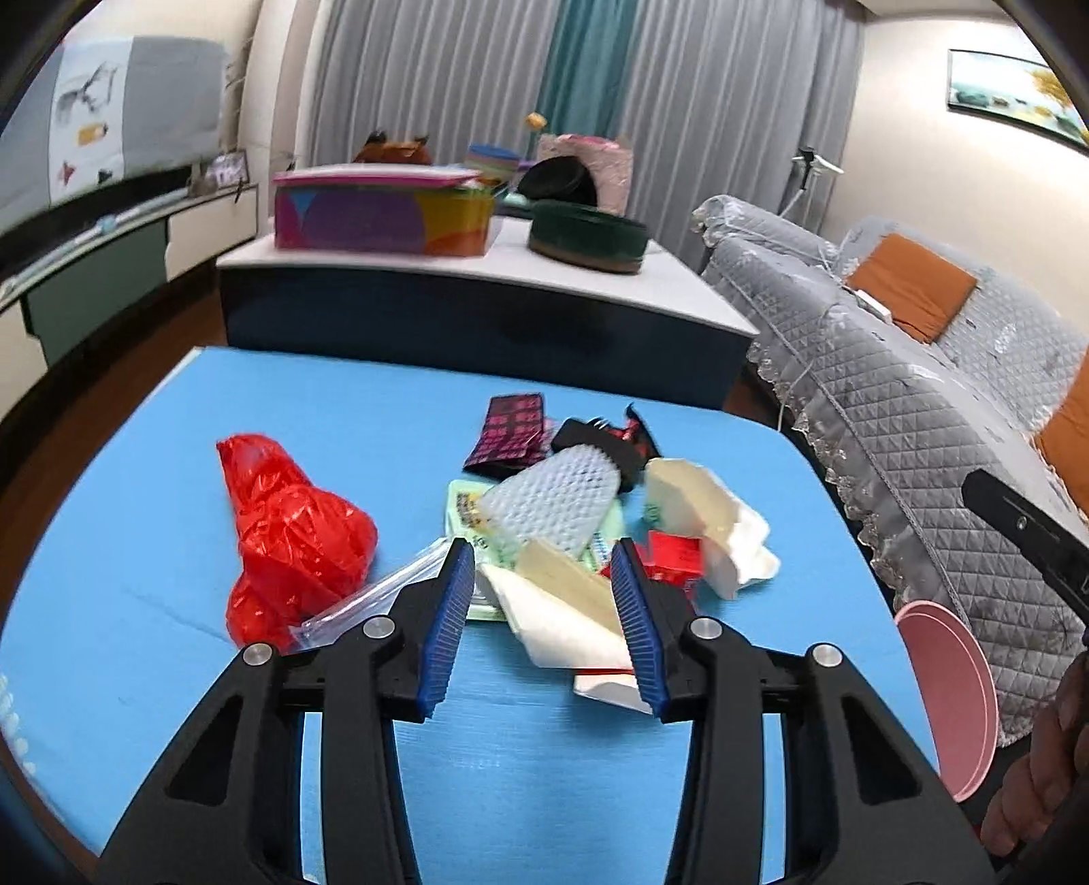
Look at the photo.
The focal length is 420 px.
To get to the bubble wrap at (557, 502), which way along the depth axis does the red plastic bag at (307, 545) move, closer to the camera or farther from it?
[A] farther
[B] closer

A

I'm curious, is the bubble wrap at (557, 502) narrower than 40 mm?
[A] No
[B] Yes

A

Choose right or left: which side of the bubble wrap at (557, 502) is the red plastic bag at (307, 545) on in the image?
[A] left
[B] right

A

